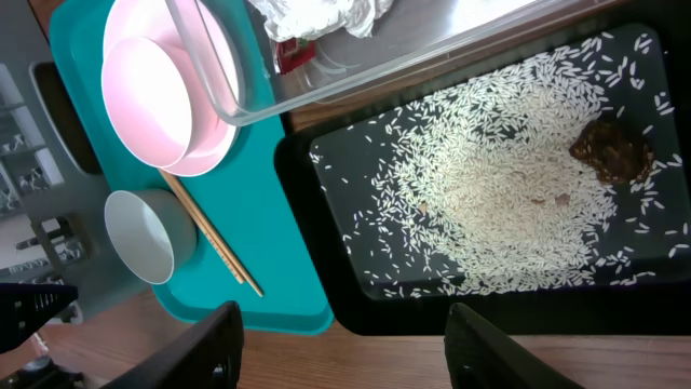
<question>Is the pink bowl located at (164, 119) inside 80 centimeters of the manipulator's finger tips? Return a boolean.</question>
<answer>True</answer>
